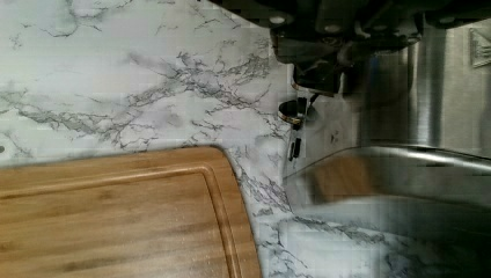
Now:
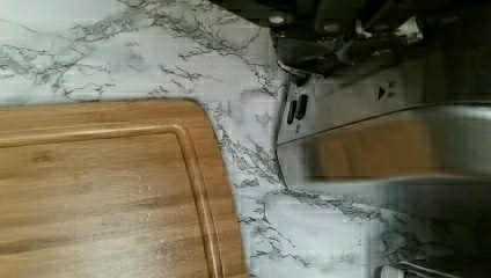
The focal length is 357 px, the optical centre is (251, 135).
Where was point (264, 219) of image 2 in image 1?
[279, 243]
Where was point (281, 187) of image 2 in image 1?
[292, 215]
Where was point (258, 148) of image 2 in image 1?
[271, 183]
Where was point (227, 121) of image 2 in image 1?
[245, 161]
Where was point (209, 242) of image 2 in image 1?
[231, 261]
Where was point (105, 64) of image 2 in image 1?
[151, 122]
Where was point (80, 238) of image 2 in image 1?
[132, 257]
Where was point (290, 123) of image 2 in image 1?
[290, 161]
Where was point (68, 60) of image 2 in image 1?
[124, 121]
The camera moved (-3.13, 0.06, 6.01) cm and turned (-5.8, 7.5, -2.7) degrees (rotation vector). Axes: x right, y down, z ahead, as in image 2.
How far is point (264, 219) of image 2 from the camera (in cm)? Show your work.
Match in image 1: (279, 243)
Lens distortion: small
With the camera's turn undone = (279, 243) rotated by (5.8, -7.5, 2.7) degrees = (228, 205)
Parallax in x = 228 - 264 = -36 px
Pixels from centre = 228 - 251 = -23 px
Depth = (focal length * move right - pixels from centre * move ahead) / parallax = (357 * (-3.13) - (-23) * 6.01) / (-36) = (-1117.41 - (-138.23)) / (-36) = -979.18 / (-36) = 27.2 cm
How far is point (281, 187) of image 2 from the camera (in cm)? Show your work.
Match in image 1: (292, 215)
Lens distortion: small
With the camera's turn undone = (292, 215) rotated by (5.8, -7.5, 2.7) degrees = (242, 178)
Parallax in x = 242 - 281 = -39 px
Pixels from centre = 242 - 251 = -9 px
Depth = (focal length * move right - pixels from centre * move ahead) / parallax = (357 * (-3.13) - (-9) * 6.01) / (-39) = (-1117.41 - (-54.09)) / (-39) = -1063.32 / (-39) = 27.3 cm
